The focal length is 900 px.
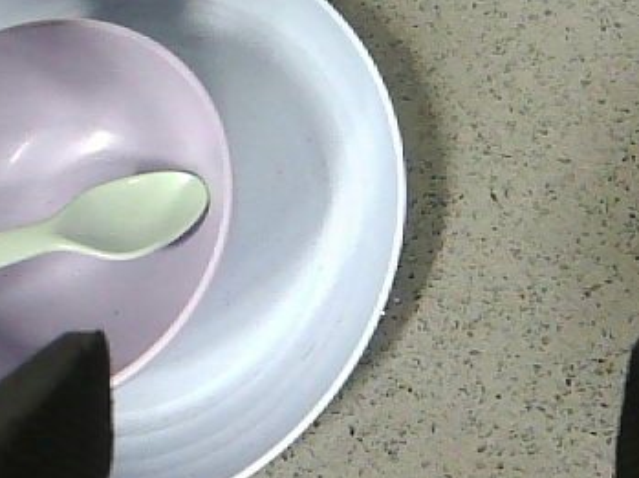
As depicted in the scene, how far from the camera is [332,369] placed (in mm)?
307

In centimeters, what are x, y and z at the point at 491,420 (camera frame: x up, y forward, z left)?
(-6.2, 31.5, -5.9)

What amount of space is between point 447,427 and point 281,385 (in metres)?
0.059

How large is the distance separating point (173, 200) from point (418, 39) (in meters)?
0.116

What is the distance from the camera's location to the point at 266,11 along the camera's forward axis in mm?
353

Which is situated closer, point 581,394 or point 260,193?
point 581,394

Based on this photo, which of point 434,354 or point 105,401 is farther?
point 434,354

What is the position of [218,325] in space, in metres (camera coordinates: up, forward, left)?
(-0.031, 0.337, 0.036)

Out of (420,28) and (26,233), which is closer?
(26,233)

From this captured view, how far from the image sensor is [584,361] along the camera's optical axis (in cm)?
31.4

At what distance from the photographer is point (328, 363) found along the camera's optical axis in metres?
0.310

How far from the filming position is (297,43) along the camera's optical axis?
0.349 meters

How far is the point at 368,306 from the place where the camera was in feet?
1.011

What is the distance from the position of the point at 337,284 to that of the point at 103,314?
0.285ft

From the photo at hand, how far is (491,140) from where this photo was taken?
0.342 meters

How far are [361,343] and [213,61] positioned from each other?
135 mm

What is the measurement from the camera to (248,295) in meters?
0.338

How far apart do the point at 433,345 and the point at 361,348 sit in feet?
0.116

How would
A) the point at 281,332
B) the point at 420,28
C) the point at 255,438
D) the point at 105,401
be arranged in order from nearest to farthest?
the point at 105,401
the point at 255,438
the point at 281,332
the point at 420,28

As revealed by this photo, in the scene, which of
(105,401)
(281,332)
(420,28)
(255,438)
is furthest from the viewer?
(420,28)

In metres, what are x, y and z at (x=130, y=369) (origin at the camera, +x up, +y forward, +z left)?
(-0.040, 0.288, 0.058)

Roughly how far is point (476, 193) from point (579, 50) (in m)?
0.071

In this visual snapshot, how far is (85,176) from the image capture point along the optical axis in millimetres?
357
